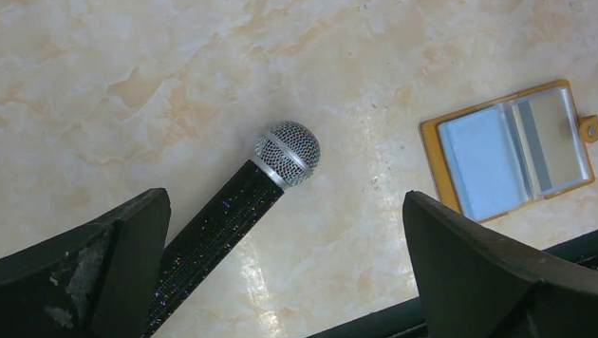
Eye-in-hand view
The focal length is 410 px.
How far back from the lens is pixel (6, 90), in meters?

0.306 m.

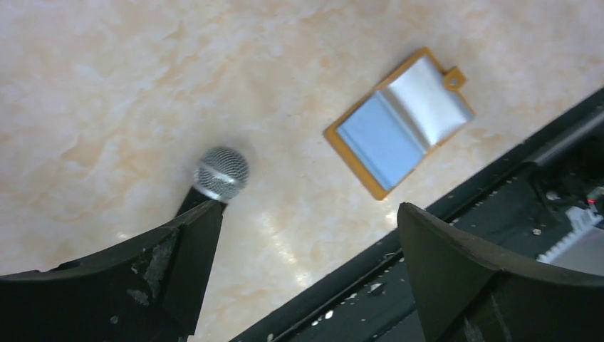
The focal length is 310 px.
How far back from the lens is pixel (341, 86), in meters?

0.347 m.

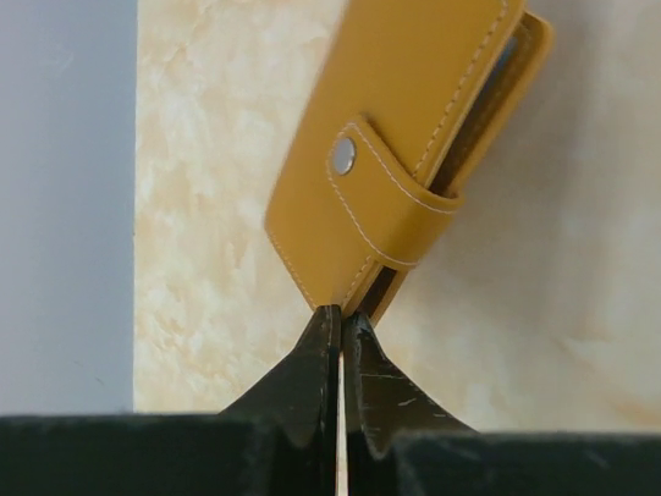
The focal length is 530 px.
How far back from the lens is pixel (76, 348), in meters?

0.340 m.

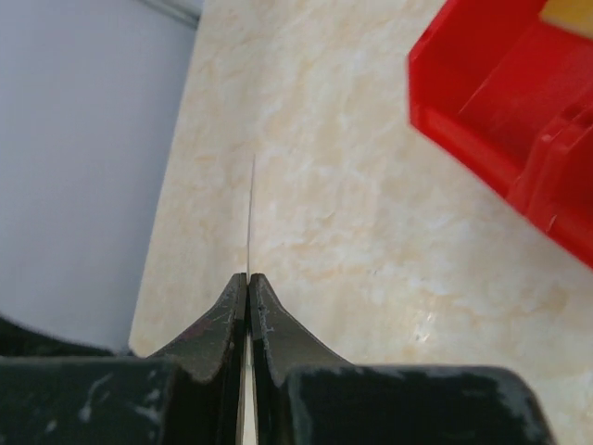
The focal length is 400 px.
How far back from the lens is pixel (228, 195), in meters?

0.582 m.

